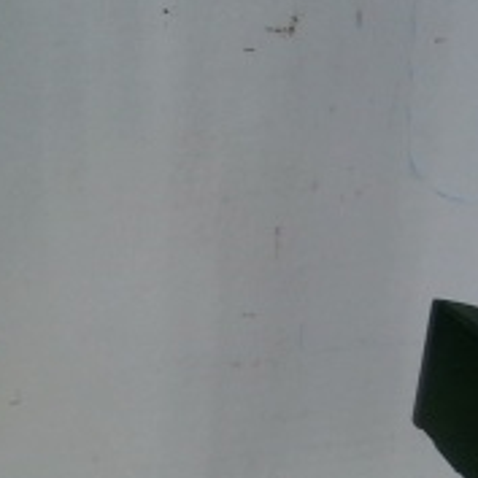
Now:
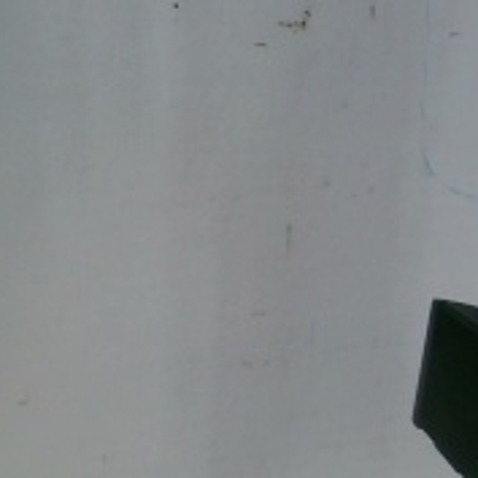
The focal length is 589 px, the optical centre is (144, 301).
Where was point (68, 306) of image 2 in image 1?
[61, 307]
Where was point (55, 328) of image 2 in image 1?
[47, 328]
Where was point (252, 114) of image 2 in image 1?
[242, 118]
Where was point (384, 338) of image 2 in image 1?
[373, 339]
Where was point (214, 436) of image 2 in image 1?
[205, 436]
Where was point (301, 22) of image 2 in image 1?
[289, 28]
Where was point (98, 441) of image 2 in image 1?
[90, 441]
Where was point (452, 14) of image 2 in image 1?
[438, 20]
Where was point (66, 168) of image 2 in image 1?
[58, 171]
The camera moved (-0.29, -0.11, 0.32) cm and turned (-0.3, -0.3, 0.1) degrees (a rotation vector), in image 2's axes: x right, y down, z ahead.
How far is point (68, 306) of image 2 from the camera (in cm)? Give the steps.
Same point in image 1: (61, 307)
Lens distortion: small
Corrected for the turn = (61, 307) rotated by (0.3, 0.3, -0.1) degrees = (64, 304)
Disparity in x = 64 - 68 = -4 px, too small to triangulate
Depth by eye ≈ 29.6 cm
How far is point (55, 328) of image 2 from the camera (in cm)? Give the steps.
Same point in image 1: (47, 328)
Lens distortion: small
Corrected for the turn = (47, 328) rotated by (0.3, 0.3, -0.1) degrees = (50, 325)
Disparity in x = 50 - 55 = -5 px, too small to triangulate
Depth by eye ≈ 29.9 cm
